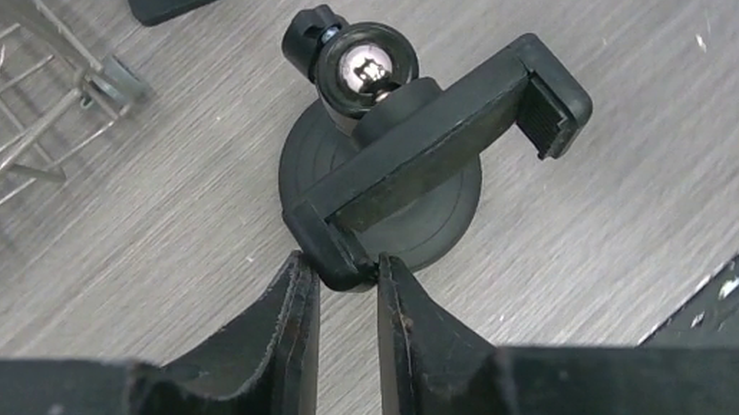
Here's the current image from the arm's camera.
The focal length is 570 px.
To be in line with the phone stand @ [434, 154], the fingertips should slide 2.0 centimetres right.
Along where the gripper points, the separation between its tips and the phone stand @ [434, 154] is 0.9 centimetres.
